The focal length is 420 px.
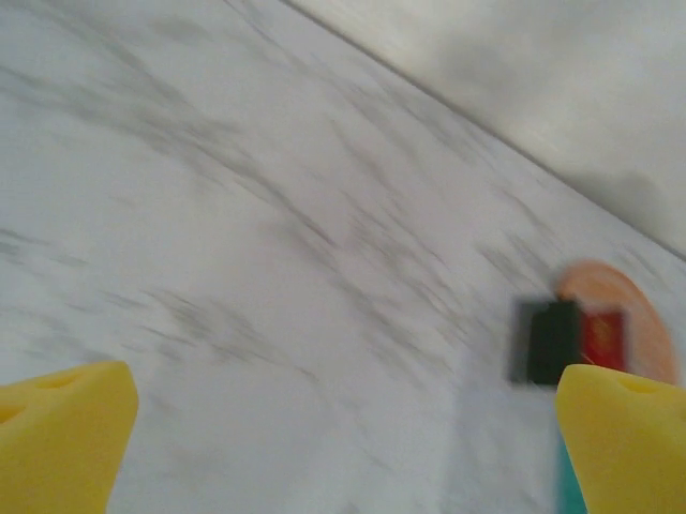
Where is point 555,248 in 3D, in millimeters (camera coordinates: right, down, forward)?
(255, -7, 496)

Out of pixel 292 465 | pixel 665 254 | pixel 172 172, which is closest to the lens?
pixel 292 465

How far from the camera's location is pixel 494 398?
378mm

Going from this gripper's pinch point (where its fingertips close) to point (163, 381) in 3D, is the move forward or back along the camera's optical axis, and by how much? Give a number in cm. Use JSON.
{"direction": "forward", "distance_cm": 17.0}

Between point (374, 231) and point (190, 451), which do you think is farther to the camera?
point (374, 231)

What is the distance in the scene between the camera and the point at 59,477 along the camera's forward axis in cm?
7.2

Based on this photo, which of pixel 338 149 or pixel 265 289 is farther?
pixel 338 149

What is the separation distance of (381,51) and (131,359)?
15.66 inches

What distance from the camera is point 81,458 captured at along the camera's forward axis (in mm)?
78

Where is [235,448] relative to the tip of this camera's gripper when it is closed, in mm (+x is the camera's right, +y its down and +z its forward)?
(-70, 95, 175)

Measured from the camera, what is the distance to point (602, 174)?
535 mm

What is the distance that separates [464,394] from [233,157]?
28.2 cm

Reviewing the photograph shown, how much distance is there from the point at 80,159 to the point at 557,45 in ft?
1.43

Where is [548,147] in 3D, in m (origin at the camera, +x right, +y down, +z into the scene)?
(0.259, -0.135, 0.522)

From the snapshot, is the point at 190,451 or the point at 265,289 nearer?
the point at 190,451

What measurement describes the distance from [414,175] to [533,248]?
0.17 m

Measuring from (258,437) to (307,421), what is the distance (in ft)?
0.12

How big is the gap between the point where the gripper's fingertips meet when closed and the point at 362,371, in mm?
243

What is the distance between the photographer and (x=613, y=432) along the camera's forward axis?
76mm

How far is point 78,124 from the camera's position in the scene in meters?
0.30

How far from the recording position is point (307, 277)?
0.34 m

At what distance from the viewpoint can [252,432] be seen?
278mm

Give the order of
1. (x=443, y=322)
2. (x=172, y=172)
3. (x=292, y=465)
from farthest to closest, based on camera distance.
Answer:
(x=443, y=322) > (x=172, y=172) > (x=292, y=465)

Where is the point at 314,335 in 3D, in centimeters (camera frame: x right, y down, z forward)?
(-2.1, 6.2, 32.2)

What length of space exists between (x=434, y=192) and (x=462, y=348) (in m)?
0.16

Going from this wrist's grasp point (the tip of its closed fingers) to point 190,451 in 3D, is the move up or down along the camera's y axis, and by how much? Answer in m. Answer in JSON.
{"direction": "down", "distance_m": 0.092}

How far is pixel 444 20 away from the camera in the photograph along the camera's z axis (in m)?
0.42
